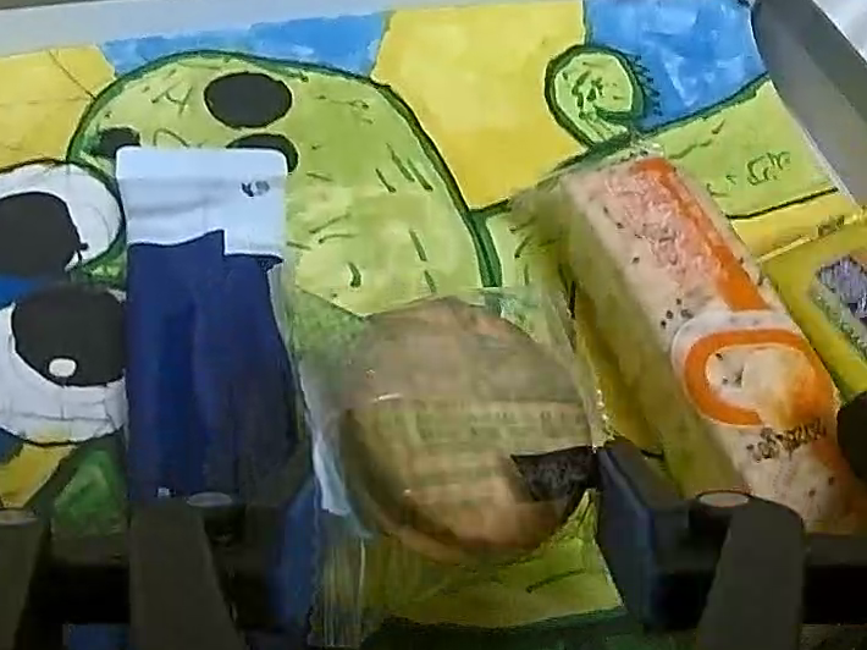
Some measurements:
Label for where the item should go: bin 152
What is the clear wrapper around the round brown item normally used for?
It is normally used to keep the item inside clean and protected.

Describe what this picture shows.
Several packaged items, including a round brown one in a clear wrapper, a blue and white packet and a pale bar-shaped pack with orange markings, lie on a colourful painted surface behind dark gripper parts.

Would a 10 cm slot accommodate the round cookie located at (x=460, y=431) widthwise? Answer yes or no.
Yes

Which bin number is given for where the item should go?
The item should go to bin 152.

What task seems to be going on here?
A gripper seems to be reaching in to pick up one of the packaged items.

